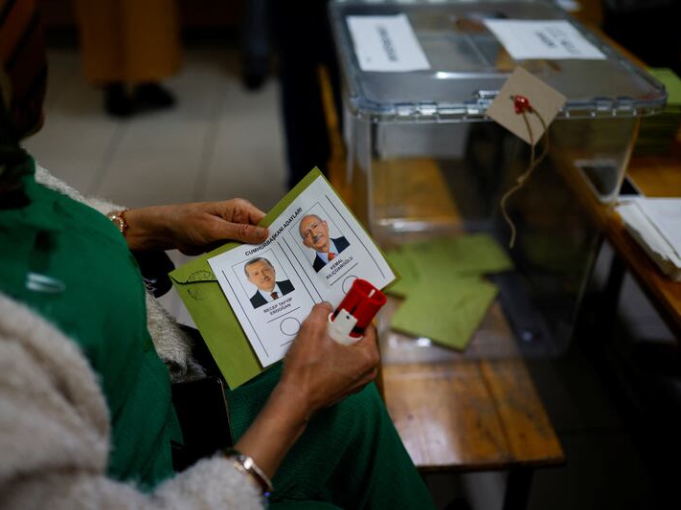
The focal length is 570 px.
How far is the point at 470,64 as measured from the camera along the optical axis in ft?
3.61

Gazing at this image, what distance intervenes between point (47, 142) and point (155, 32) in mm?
745

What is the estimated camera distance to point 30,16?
0.58 meters

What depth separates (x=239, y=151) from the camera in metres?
2.69

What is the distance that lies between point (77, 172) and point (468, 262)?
6.00 feet

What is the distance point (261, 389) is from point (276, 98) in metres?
2.61

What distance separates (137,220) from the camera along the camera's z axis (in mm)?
903

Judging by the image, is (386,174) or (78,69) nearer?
(386,174)

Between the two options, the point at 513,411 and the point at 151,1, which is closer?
the point at 513,411

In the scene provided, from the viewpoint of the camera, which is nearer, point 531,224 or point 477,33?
point 477,33

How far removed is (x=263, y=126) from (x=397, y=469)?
2.34 m

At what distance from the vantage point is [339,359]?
706 mm

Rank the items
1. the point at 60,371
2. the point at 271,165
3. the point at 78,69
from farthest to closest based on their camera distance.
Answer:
the point at 78,69 > the point at 271,165 > the point at 60,371

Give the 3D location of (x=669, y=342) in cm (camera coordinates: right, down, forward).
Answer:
(95, 25, 166)

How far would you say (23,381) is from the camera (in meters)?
0.46

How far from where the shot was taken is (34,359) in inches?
18.8

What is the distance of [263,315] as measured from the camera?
0.77m

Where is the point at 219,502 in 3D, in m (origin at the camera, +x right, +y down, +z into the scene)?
(-0.12, 0.26, 0.59)

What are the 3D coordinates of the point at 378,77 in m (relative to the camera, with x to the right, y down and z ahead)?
(0.07, -0.32, 1.04)

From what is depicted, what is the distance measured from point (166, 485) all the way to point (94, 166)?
2241 mm

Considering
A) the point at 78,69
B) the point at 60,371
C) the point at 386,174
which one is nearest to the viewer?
the point at 60,371

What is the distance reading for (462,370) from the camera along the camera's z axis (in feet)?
3.85

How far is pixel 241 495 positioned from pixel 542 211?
3.93ft
